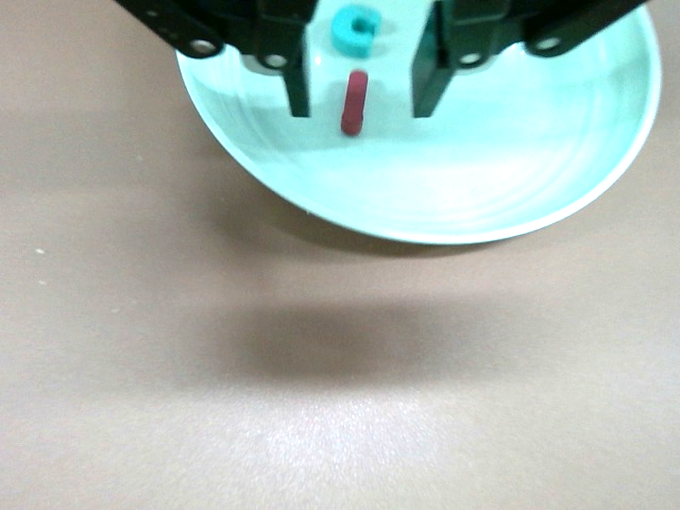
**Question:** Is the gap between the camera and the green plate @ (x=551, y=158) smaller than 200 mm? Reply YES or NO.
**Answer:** YES.

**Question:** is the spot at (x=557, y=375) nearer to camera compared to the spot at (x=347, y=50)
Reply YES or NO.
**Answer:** YES.

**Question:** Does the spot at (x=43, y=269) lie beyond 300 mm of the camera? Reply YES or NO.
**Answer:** NO.

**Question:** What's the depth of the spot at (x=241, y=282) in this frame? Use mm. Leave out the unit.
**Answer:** 154

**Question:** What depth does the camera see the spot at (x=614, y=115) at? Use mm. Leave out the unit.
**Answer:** 166

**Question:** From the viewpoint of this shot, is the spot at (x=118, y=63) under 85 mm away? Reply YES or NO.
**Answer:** NO.

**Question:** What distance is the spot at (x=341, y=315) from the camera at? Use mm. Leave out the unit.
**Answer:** 152

